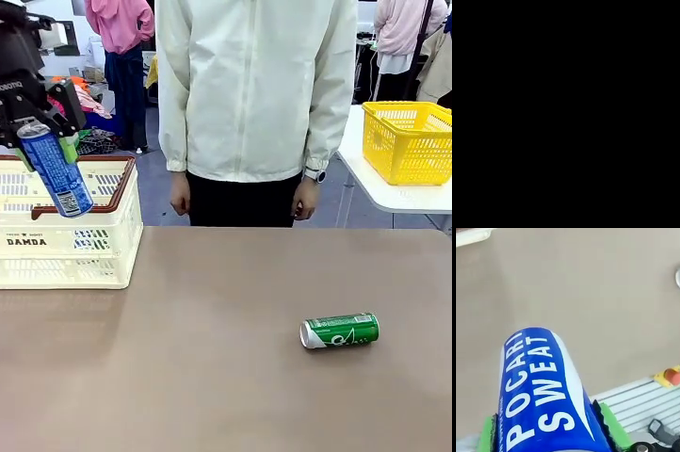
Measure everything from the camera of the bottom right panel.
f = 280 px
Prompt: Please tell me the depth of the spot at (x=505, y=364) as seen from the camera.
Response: 6.7 inches

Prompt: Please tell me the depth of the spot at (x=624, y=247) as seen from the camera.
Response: 20.4 inches

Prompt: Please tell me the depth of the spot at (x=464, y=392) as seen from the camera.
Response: 19.0 inches

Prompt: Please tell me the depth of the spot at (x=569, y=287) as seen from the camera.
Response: 19.7 inches

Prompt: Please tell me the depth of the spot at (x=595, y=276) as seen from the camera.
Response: 20.1 inches

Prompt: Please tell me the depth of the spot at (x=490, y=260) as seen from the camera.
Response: 17.4 inches

